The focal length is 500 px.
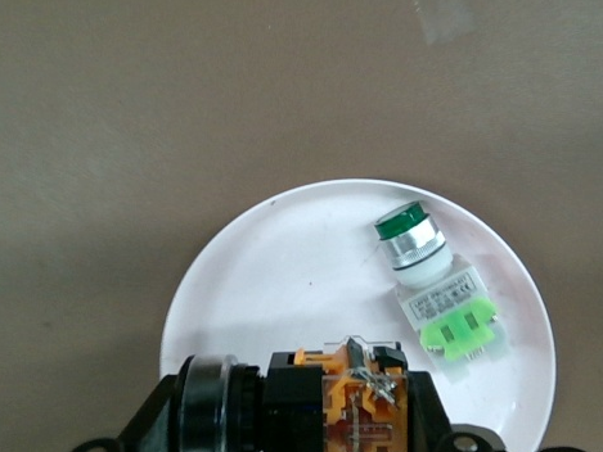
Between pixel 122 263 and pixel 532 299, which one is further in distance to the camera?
pixel 122 263

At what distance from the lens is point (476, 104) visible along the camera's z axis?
0.232 meters

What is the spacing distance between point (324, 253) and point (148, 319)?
0.316 ft

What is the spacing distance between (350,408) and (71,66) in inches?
8.26

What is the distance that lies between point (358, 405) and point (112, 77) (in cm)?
19.5

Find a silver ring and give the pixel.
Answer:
[208,419]

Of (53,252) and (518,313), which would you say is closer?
(518,313)

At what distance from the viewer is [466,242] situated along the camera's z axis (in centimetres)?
22.9

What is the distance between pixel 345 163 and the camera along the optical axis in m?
0.241

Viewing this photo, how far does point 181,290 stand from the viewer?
0.779ft

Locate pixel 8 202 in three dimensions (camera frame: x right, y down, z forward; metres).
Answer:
(-0.147, -0.012, 0.257)

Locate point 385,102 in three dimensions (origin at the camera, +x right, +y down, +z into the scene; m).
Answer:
(0.040, -0.060, 0.235)

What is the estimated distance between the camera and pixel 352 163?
24.0 cm

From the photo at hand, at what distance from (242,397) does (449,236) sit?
0.130 meters

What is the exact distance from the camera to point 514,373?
24.0 cm

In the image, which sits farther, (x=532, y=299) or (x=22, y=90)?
(x=22, y=90)

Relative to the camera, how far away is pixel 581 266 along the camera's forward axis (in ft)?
0.780

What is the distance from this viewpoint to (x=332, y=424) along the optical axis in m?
0.137
